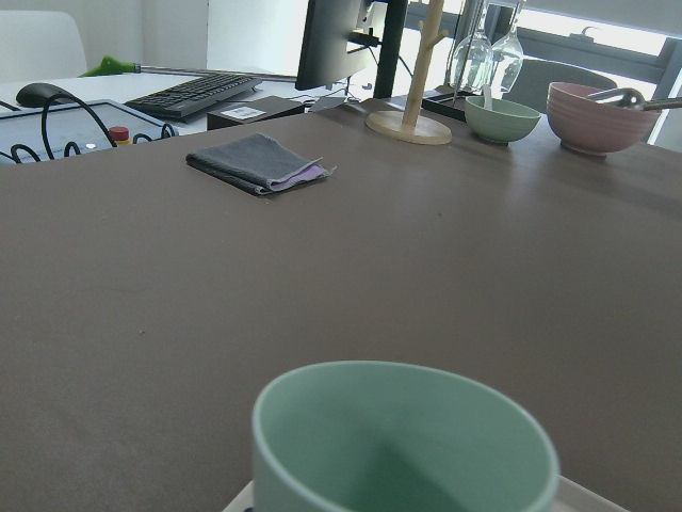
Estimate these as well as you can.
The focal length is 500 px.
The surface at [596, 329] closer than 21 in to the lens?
yes

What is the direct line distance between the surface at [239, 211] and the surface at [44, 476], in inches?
12 in

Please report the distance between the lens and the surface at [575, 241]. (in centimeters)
55 cm

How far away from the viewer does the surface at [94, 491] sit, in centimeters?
22 cm

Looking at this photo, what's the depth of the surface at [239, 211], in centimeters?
49 cm

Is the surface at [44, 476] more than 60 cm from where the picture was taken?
no

